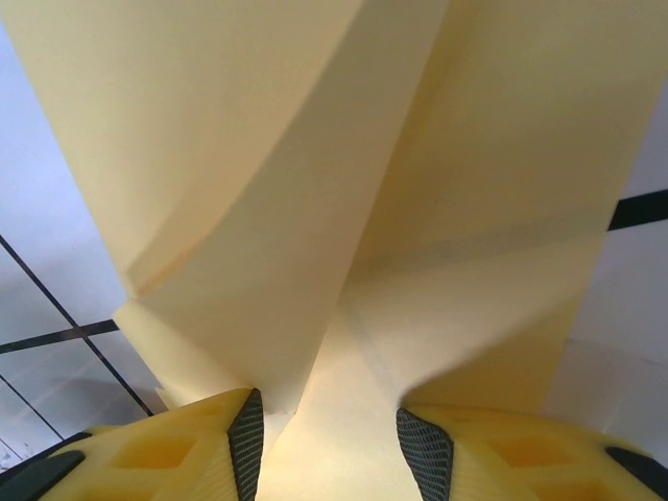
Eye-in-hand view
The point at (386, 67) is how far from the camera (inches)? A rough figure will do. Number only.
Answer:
2
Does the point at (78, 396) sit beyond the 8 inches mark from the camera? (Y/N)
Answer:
N
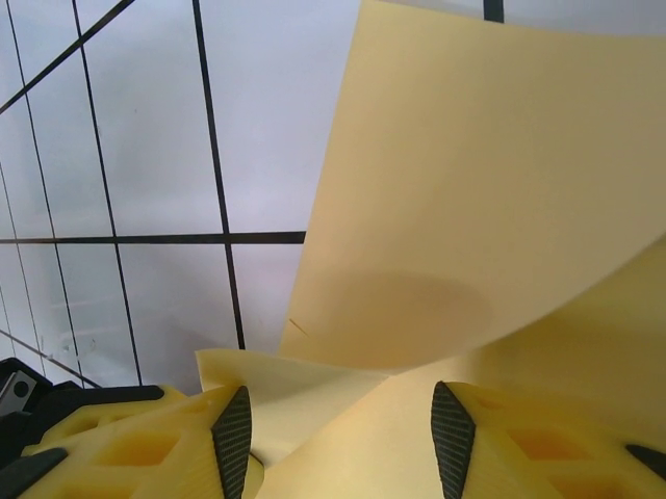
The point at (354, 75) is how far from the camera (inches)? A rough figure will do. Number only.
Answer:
4
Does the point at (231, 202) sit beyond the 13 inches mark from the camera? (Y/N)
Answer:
N
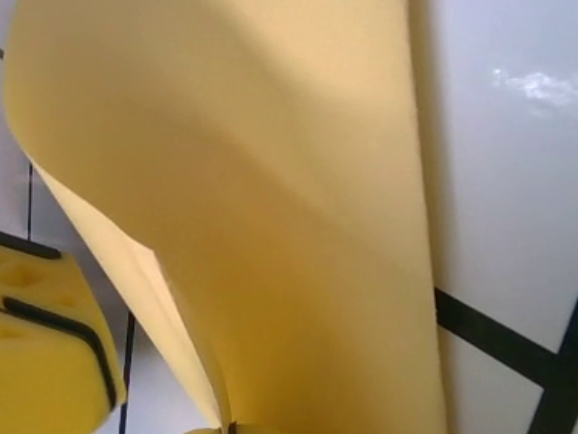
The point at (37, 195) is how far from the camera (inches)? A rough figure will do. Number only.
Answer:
8
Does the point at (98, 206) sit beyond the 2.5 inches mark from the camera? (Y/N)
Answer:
Y
